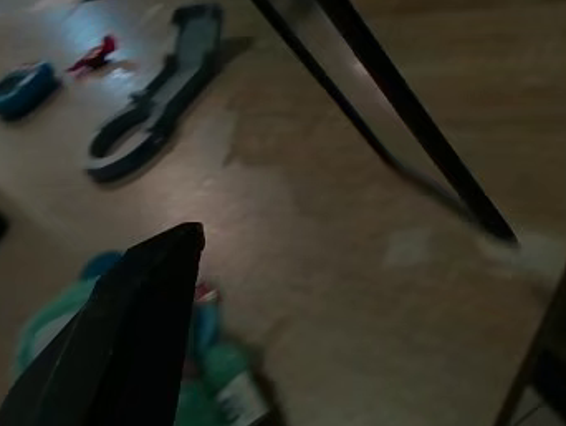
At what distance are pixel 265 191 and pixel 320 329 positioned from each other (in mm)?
94

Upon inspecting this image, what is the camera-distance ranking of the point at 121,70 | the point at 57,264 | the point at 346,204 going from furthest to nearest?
the point at 121,70
the point at 57,264
the point at 346,204

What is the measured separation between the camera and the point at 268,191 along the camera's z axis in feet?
1.046

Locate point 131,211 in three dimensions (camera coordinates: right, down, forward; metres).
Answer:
(-0.082, -0.001, 0.374)

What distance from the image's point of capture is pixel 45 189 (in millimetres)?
449

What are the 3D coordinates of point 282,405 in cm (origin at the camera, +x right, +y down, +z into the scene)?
(0.0, 6.5, 23.0)

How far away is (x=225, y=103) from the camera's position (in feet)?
1.325

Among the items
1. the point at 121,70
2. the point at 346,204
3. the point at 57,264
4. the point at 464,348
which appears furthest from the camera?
the point at 121,70

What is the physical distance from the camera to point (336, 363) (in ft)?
0.754

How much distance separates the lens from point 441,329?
0.709 feet

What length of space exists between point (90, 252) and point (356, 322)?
0.182 m

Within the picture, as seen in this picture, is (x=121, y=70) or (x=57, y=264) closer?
(x=57, y=264)

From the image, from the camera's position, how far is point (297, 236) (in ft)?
0.937

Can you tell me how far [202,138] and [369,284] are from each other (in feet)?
0.582

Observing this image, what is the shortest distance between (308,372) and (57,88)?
43.3 centimetres

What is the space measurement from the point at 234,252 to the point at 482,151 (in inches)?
4.61

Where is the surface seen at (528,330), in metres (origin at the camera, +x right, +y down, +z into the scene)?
(0.075, 0.036, 0.199)

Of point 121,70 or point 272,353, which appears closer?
point 272,353

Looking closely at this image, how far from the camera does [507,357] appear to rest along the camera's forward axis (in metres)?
0.197

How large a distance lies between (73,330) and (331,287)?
0.593 ft

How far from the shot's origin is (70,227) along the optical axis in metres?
0.397

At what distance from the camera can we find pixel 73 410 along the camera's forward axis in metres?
0.070

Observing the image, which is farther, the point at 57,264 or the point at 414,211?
the point at 57,264
